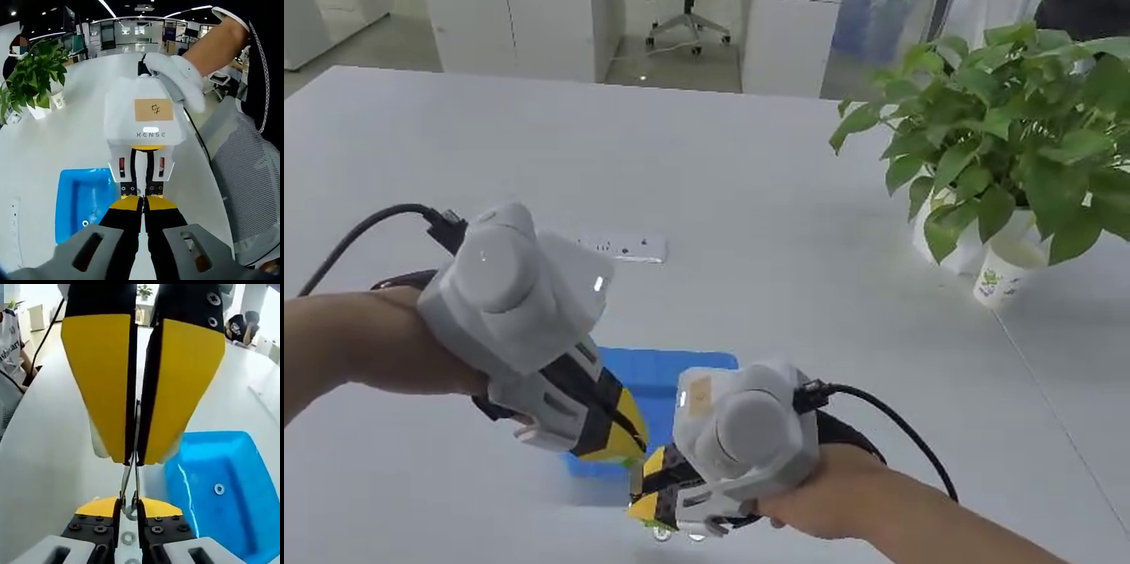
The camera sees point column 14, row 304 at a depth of 2.1m.
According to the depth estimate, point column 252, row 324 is 1.5m from the camera.
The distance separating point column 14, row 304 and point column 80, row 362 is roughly 4.2m.
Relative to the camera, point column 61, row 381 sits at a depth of 0.3m.
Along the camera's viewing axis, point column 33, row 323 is 2.8m out.
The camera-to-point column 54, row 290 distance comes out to 2.7m.
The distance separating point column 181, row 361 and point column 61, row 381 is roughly 0.3m.
